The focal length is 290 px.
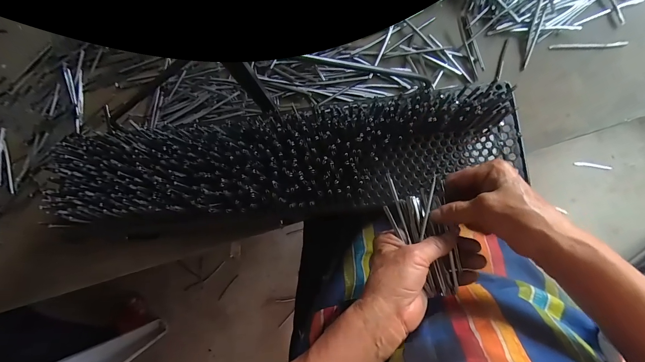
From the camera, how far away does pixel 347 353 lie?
0.254 metres

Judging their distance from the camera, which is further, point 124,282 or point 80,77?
point 124,282

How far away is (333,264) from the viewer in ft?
1.412

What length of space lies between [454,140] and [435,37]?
0.709 feet

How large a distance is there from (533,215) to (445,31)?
1.156ft

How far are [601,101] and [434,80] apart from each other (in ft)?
0.801

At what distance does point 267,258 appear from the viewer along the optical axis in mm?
971

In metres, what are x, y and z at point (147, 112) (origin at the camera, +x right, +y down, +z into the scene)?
(-0.306, -0.120, 0.503)

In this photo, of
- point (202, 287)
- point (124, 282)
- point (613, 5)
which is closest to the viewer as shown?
point (613, 5)

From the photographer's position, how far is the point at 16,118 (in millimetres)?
539

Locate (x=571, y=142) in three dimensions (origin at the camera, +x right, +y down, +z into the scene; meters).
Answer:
(0.771, -0.120, 0.888)

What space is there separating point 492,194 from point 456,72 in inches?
10.67

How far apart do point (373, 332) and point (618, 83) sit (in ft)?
1.700

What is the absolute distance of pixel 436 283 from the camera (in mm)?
301

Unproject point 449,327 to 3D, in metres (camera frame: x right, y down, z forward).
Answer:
(0.120, 0.138, 0.270)

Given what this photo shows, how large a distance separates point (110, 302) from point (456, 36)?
110.5 centimetres

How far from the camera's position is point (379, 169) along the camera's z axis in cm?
36.3

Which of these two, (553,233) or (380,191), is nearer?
(553,233)

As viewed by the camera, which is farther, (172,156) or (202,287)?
(202,287)

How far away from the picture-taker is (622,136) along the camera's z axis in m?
0.878

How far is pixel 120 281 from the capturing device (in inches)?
34.52

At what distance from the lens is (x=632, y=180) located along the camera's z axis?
892mm

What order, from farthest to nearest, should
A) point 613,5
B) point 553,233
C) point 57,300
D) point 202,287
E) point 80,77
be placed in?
point 202,287 > point 57,300 > point 80,77 > point 613,5 > point 553,233
